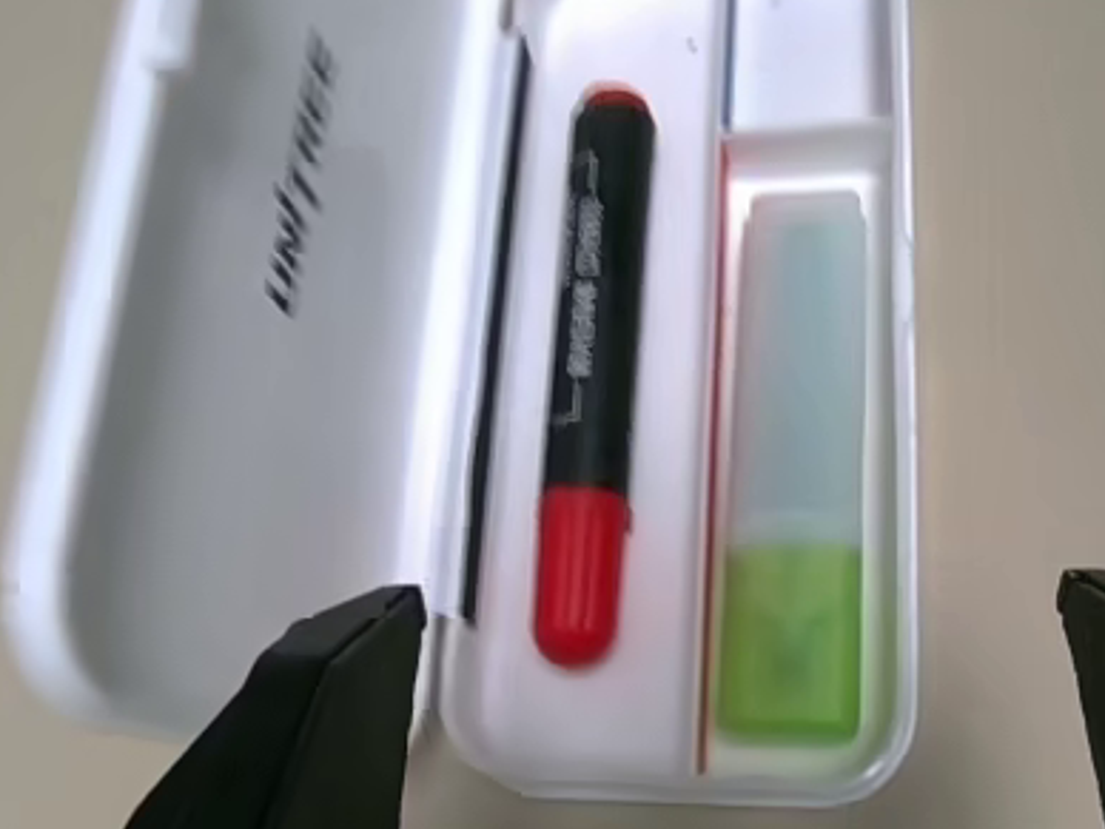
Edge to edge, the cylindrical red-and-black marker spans 0.016 meters.
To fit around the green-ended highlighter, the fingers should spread 0.025 meters.
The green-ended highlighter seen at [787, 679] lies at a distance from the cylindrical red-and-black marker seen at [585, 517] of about 0.049 meters.
